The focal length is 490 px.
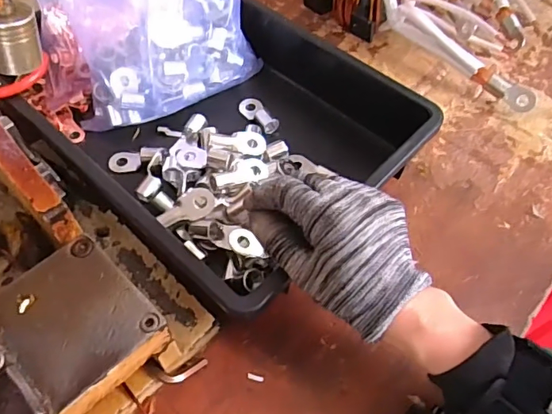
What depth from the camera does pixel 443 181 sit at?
1.478 feet

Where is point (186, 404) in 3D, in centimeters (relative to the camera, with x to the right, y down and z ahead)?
(-6.1, 13.5, 33.9)

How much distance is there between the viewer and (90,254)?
1.004 feet

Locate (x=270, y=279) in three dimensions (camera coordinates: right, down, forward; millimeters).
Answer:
(-3, 48, 328)

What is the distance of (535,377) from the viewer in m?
0.276

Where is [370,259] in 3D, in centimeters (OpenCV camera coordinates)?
(5.5, 3.1, 28.7)

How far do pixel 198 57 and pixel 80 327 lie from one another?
0.274 meters

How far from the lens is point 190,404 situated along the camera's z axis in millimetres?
339

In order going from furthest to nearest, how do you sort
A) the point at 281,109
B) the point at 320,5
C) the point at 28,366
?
the point at 320,5 → the point at 281,109 → the point at 28,366

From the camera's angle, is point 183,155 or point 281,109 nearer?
point 183,155

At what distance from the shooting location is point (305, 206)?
0.293 metres

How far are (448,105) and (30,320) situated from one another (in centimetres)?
42.3

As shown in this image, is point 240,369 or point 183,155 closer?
point 240,369

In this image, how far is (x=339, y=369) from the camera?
351 mm

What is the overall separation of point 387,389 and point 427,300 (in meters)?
0.085

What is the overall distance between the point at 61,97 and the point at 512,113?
452 millimetres

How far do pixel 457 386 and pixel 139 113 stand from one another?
345 mm

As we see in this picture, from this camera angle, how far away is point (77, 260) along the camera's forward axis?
30.2 centimetres

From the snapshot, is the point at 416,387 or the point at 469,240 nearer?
the point at 416,387

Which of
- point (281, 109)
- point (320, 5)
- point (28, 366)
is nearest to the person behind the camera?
point (28, 366)

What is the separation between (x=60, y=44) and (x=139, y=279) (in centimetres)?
23.8

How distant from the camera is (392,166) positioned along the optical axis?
1.229 ft

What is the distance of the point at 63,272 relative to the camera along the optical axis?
297 mm
